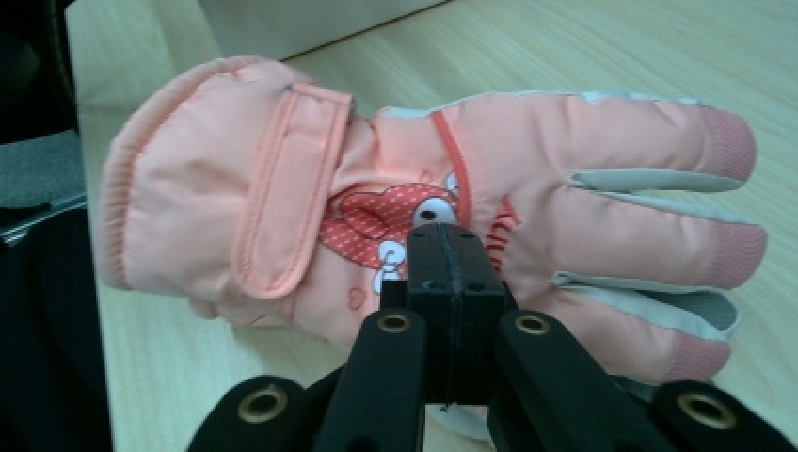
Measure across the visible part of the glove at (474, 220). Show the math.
Physical span ~ 21.0 cm
Endpoints: (104, 179), (762, 252)
Span in pixels = sqrt((762 - 104)**2 + (252 - 179)**2) = 662 px
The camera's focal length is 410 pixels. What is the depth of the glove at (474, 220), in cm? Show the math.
Distance = focal length * physical span / span in pixels = 410 * 21.0 / 662 = 13.0 cm
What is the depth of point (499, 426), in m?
0.071
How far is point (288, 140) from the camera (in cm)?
13.4
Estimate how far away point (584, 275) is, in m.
0.115
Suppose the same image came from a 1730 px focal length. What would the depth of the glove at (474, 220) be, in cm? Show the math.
Distance = focal length * physical span / span in pixels = 1730 * 21.0 / 662 = 54.9 cm
